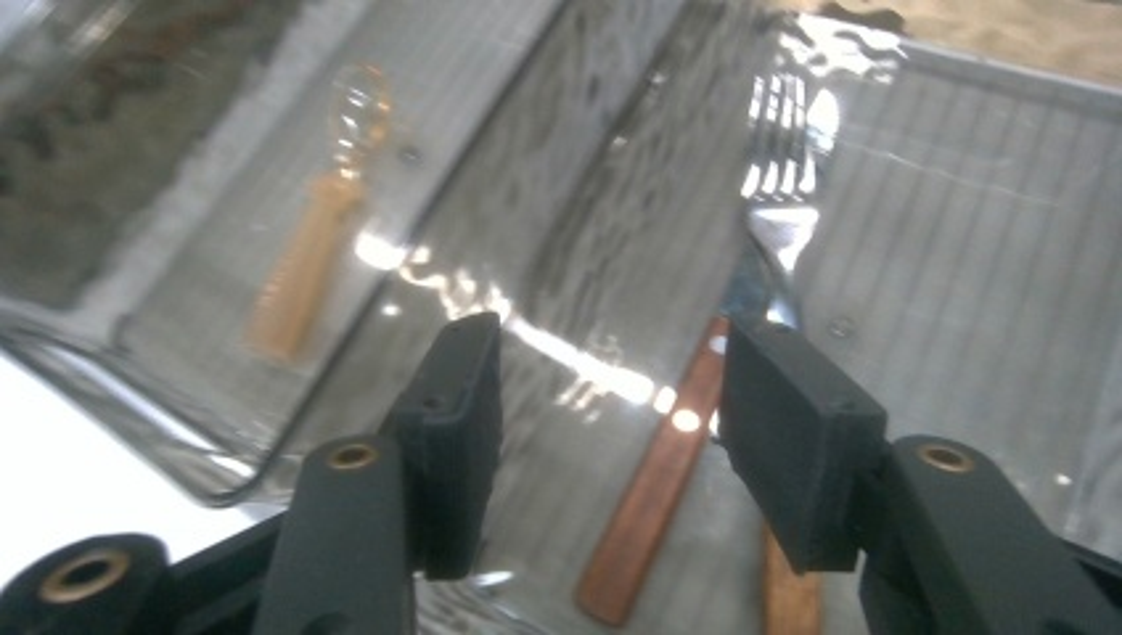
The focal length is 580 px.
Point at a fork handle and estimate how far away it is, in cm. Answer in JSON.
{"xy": [289, 297], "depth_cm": 21.7}
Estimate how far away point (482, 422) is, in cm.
8.3
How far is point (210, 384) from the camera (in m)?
0.222
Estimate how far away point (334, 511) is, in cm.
6.1
